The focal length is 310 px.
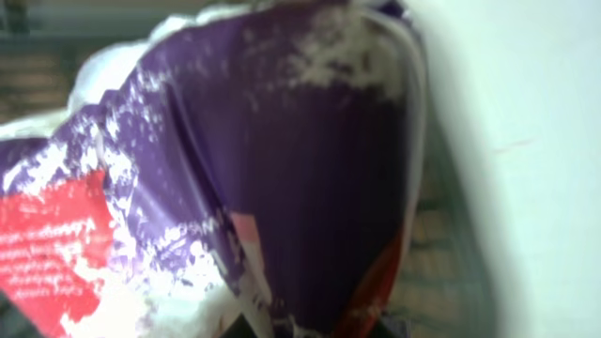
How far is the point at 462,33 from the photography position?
496mm

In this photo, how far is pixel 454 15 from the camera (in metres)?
0.498

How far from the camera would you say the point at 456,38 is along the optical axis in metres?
0.506
